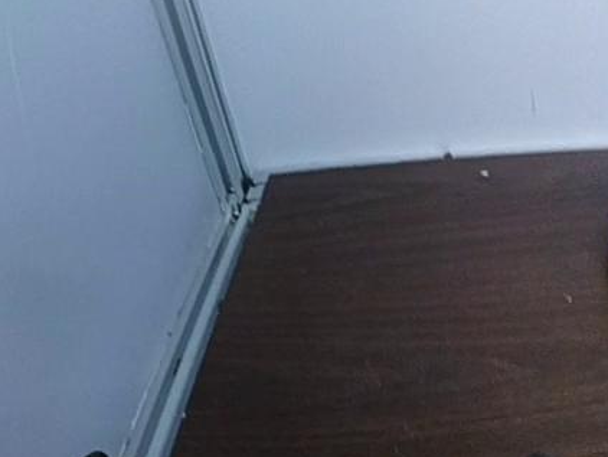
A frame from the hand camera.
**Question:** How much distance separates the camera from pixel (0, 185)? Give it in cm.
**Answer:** 21.6 cm

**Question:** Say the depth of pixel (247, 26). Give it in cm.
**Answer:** 42.4 cm

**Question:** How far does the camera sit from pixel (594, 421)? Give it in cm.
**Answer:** 20.3 cm

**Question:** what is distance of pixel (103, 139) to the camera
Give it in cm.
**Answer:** 30.8 cm

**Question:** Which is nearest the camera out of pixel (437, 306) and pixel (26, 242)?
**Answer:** pixel (26, 242)

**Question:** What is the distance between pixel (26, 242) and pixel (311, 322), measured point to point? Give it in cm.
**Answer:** 17.9 cm

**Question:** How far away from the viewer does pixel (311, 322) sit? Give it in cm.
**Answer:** 30.8 cm

